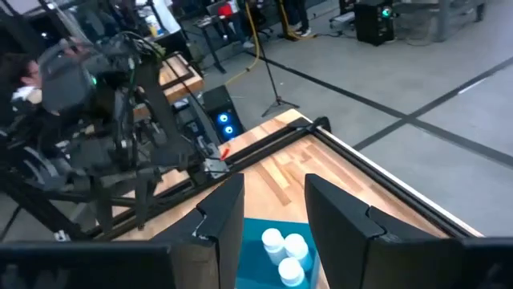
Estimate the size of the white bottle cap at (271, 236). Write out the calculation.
Actual span ≈ 4.2 cm
Edges: (269, 228), (276, 250)
Span in pixels = √((276 − 269)² + (250 − 228)²) = 23 px
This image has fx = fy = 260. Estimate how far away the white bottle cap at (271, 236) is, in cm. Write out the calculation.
Depth = focal length × actual span / span in pixels = 260 × 4.2 / 23 = 47.5 cm
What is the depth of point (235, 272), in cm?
8.3
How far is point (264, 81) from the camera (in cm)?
360.9
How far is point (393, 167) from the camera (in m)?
1.72
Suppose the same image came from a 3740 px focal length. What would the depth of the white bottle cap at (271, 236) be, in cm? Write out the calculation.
Depth = focal length × actual span / span in pixels = 3740 × 4.2 / 23 = 683.0 cm
